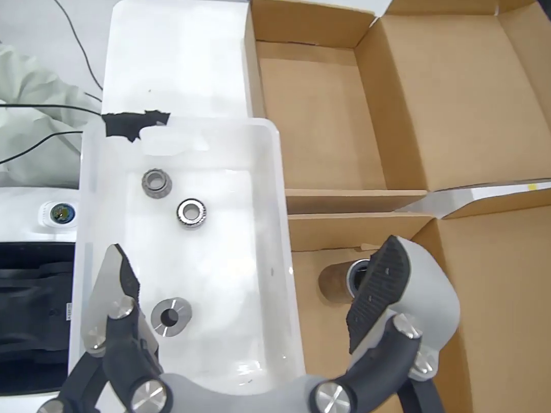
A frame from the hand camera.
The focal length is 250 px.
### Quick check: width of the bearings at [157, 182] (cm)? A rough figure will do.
I'd estimate 4 cm.

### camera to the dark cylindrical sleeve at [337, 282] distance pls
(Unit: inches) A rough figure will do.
Roughly 11 in.

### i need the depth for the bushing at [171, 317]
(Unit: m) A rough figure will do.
About 0.26 m.

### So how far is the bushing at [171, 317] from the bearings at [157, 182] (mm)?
approx 174 mm

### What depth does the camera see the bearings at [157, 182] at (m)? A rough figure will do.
Estimated at 0.32 m.

